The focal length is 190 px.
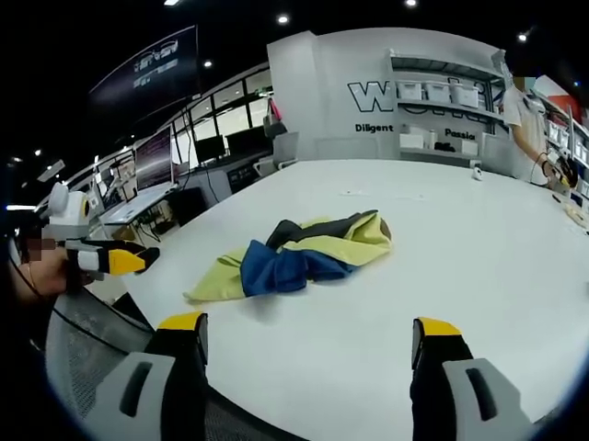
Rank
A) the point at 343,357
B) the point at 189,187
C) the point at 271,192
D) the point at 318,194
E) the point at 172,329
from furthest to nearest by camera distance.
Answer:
the point at 189,187 → the point at 271,192 → the point at 318,194 → the point at 343,357 → the point at 172,329

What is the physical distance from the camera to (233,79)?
2.856 m

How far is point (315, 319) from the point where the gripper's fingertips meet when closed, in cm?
11.4

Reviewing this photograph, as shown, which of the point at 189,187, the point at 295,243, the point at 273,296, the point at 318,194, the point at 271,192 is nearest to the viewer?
the point at 273,296

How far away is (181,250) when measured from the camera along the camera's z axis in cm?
42.8

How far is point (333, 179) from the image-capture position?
74.7 cm

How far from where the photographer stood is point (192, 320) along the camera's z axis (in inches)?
3.37

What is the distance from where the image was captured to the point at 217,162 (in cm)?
251.3

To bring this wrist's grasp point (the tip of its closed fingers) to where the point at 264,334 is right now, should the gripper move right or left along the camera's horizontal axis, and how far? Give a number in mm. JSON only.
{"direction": "left", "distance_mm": 63}

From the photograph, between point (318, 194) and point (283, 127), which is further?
point (283, 127)

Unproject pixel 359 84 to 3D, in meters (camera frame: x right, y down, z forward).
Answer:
(0.733, -2.019, 2.043)

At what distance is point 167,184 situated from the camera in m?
0.572

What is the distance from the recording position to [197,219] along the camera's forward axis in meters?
0.604

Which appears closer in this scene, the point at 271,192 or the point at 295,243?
the point at 295,243

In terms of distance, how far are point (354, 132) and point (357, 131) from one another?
0.043 metres

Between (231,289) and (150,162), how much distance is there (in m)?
0.674

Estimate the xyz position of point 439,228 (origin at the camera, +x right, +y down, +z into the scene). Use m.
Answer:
(0.291, -0.004, 0.352)

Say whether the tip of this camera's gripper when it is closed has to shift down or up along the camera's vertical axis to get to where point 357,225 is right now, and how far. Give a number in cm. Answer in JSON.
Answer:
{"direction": "up", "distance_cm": 6.3}

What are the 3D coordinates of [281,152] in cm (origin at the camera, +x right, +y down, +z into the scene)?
(-32.0, -98.6, 232.7)

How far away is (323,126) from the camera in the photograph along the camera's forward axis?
7.914 feet

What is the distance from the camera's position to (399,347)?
168mm

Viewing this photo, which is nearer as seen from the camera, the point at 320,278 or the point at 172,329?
the point at 172,329

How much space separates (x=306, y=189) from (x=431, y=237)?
1.496 feet

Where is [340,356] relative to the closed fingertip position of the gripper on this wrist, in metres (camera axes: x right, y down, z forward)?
(0.026, 0.082, 0.049)

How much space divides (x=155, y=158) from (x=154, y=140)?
0.080 m

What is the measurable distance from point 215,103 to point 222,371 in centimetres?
481.4

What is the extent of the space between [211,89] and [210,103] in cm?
37.6
